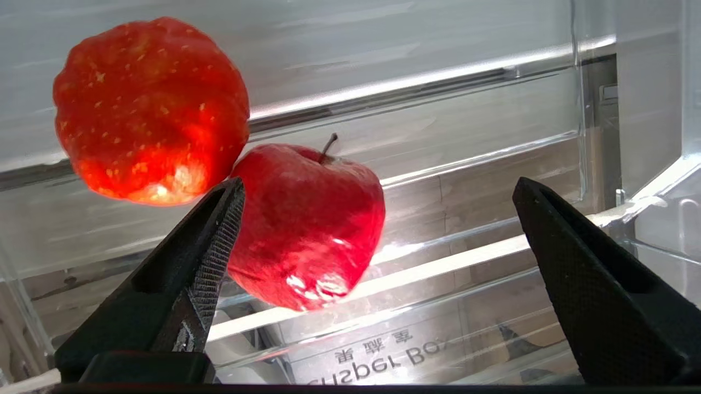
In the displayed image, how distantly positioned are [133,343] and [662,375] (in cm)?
9.6

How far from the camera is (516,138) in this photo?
27.7 cm

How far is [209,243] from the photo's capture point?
0.089 m

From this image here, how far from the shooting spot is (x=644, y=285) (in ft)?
0.253

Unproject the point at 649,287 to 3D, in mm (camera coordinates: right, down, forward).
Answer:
(65, 19, 76)

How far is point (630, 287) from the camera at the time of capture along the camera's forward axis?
3.14 inches

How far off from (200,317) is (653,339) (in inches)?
3.73

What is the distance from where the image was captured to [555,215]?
98mm

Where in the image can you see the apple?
(307, 224)

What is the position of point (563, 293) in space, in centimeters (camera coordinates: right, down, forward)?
(5.7, 2.5, 9.3)

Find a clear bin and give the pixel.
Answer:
[383, 350]

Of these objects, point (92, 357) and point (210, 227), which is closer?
point (92, 357)

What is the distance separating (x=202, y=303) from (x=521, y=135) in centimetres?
26.7

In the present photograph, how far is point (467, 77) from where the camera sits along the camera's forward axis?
254 mm

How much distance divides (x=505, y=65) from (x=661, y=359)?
0.224m

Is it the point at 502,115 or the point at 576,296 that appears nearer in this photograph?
the point at 576,296

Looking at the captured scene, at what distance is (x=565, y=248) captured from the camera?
0.092 metres

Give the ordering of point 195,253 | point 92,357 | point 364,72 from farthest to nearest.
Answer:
point 364,72 > point 195,253 > point 92,357

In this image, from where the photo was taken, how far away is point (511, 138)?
27.7 centimetres
